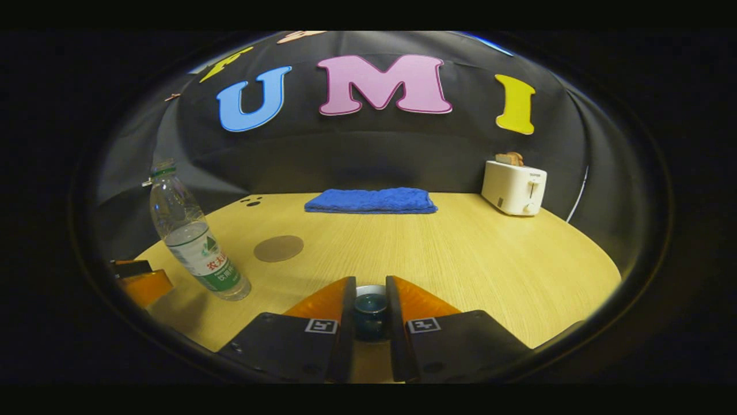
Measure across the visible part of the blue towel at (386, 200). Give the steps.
True span ≈ 35.4 cm
Opposite edges: (310, 200), (430, 200)
Span in pixels = 430 − 310 = 120 px
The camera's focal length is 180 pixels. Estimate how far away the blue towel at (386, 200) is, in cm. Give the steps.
Depth = focal length × true span / span in pixels = 180 × 35.4 / 120 = 53.1 cm
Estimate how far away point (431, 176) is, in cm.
59.0
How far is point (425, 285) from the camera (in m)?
0.218
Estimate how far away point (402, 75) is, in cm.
40.3
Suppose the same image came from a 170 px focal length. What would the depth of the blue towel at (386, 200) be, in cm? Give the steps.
Depth = focal length × true span / span in pixels = 170 × 35.4 / 120 = 50.1 cm
